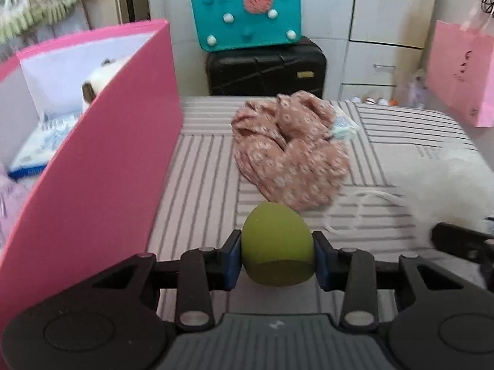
Moving sideways at a steady speed, the pink paper bag at (467, 59) would exit the picture quickest by heading which way, left or right? Answer: right
If this photo were printed on thin paper and viewed from the printed side, on which side would the pink paper bag at (467, 59) be: right or left? Answer: right
